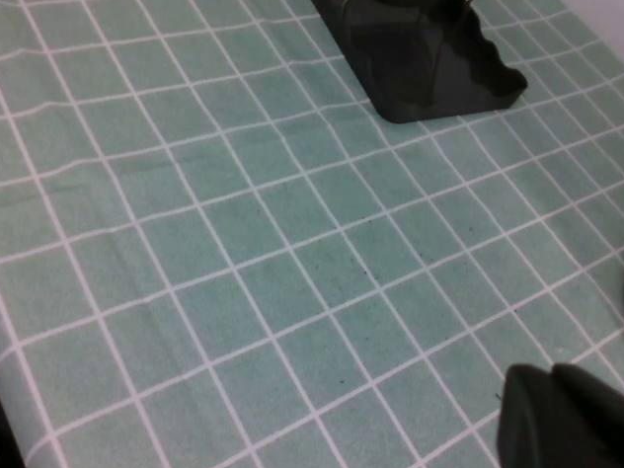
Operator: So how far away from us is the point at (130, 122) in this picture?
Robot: 15.5 in
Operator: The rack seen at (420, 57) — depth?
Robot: 20.8 in
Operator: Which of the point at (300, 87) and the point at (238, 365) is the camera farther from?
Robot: The point at (300, 87)
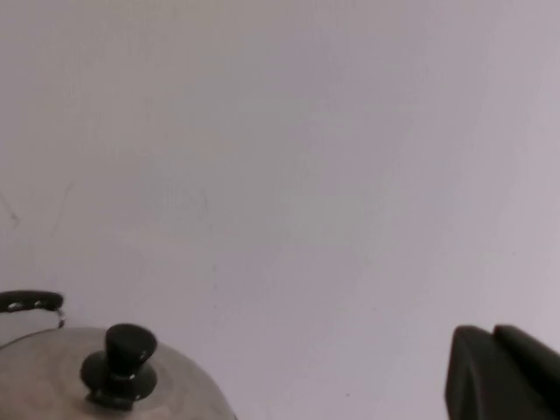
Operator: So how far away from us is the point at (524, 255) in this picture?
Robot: 22.5 in
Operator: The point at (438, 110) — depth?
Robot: 19.5 in
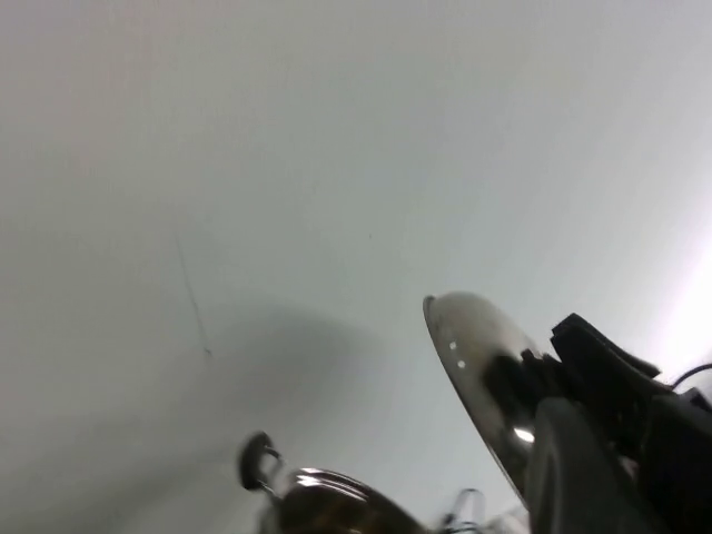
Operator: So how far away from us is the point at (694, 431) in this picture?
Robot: 3.8 in
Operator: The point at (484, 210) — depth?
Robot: 23.6 in
